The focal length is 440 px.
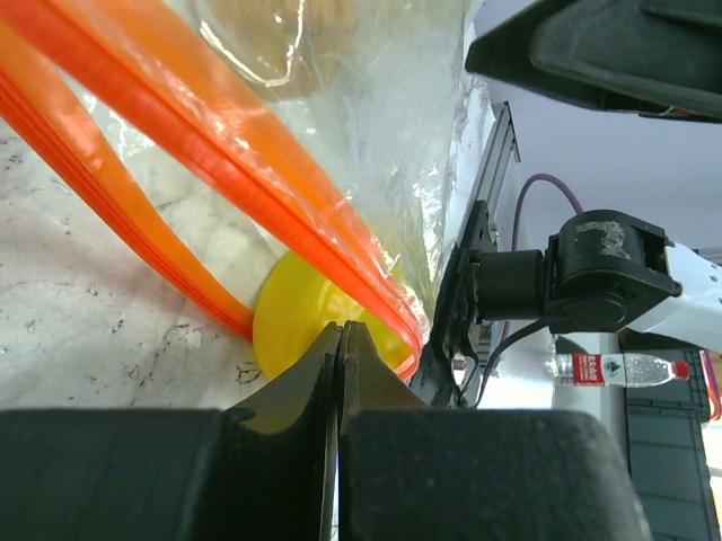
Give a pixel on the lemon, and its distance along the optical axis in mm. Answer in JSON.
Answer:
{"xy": [296, 328], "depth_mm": 157}

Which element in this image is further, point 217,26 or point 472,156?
point 472,156

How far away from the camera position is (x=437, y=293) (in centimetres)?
34.7

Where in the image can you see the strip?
[226,147]

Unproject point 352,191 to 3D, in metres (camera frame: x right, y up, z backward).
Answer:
(-0.007, 0.047, -0.242)

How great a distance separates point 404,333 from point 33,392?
108 millimetres

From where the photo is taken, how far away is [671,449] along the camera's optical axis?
6.765 feet

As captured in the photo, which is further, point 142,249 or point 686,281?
point 686,281

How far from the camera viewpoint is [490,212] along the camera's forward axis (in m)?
0.481

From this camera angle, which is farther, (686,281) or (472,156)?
(472,156)

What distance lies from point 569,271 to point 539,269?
3.7cm

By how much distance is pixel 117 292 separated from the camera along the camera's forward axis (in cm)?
12.5

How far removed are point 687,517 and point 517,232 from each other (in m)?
2.130

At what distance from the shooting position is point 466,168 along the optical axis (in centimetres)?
43.1

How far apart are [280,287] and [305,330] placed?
0.022 m

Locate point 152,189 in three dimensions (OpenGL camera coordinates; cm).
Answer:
(-6.6, 2.7, -13.6)

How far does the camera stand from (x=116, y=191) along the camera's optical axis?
0.120 m

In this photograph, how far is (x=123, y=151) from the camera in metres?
0.128

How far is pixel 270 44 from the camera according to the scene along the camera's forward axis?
0.601 feet
